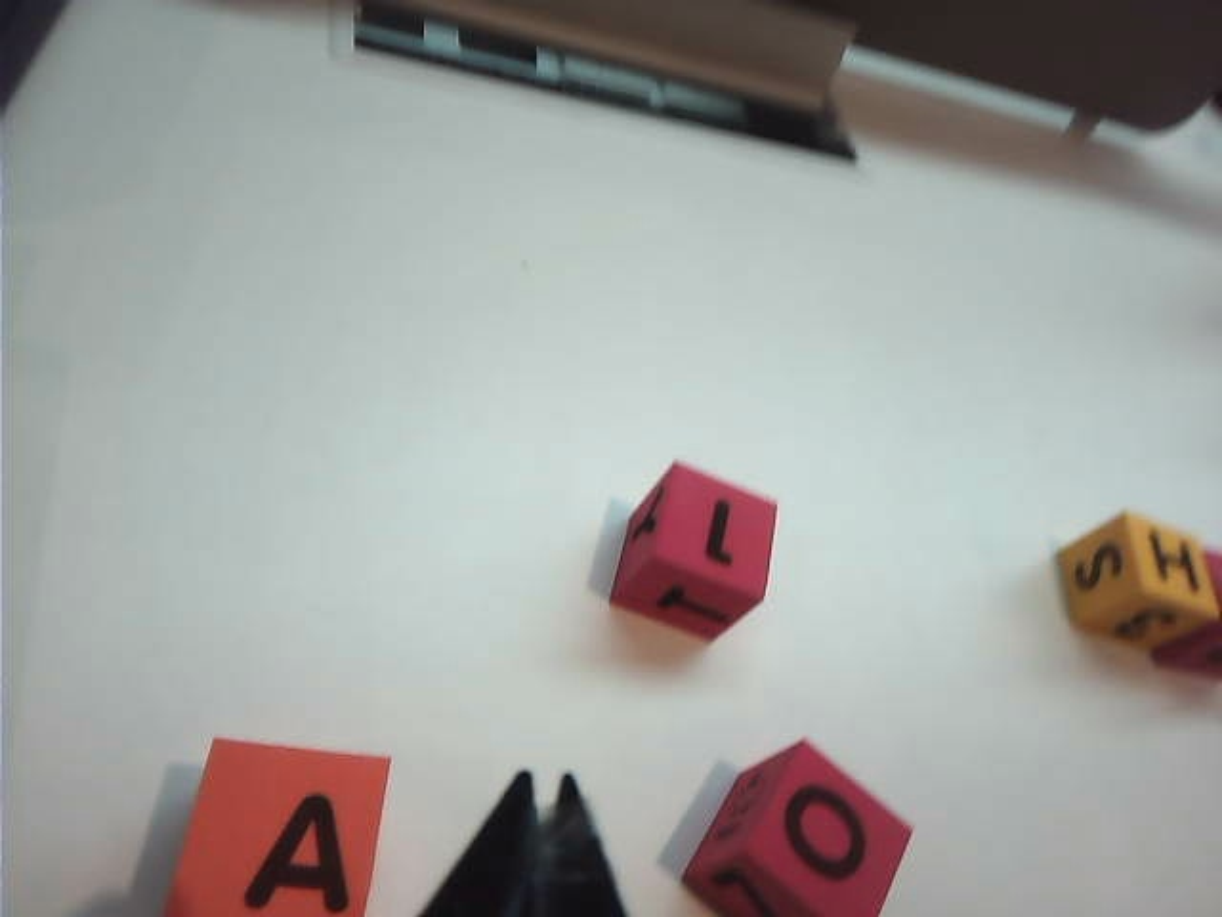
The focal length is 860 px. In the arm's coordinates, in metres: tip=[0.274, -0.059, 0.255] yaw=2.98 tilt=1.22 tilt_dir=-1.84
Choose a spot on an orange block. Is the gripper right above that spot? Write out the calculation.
Orange block: pixel (281, 835)
Going straight down, the gripper lands: below the picture
Gap right in the picture: about -0.034 m
Gap up in the picture: about 0.041 m
Picture right, in the arm's axes = (cos(yaw), sin(yaw)) = (cos(2.98), sin(2.98)) = (-0.987, 0.161)
Picture up, in the arm's axes = (-sin(yaw), cos(yaw)) = (-0.161, -0.987)
Move = gap right * picture right + gap up * picture up = -0.034 * (-0.987, 0.161) + 0.041 * (-0.161, -0.987) = (0.027, -0.046) m
New position = tip + move = (0.274, -0.059) + (0.027, -0.046) = (0.301, -0.105) m
Distance to move = sqrt(0.027^2 + (-0.046)^2) = 0.053 m
Lined up (within 0.02 m)? 0.053 >= 0.02, so no
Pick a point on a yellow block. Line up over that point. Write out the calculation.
Yellow block: pixel (1135, 577)
Going straight down, the gripper lands: below the picture
Gap right in the picture: about 0.336 m
Gap up in the picture: about 0.211 m
Picture right, in the arm's axes = (cos(yaw), sin(yaw)) = (cos(2.98), sin(2.98)) = (-0.987, 0.161)
Picture up, in the arm's axes = (-sin(yaw), cos(yaw)) = (-0.161, -0.987)
Move = gap right * picture right + gap up * picture up = 0.336 * (-0.987, 0.161) + 0.211 * (-0.161, -0.987) = (-0.366, -0.154) m
New position = tip + move = (0.274, -0.059) + (-0.366, -0.154) = (-0.092, -0.213) m
Distance to move = sqrt((-0.366)^2 + (-0.154)^2) = 0.397 m
Lined up to begin with (within 0.02 m)? 0.397 >= 0.02, so no
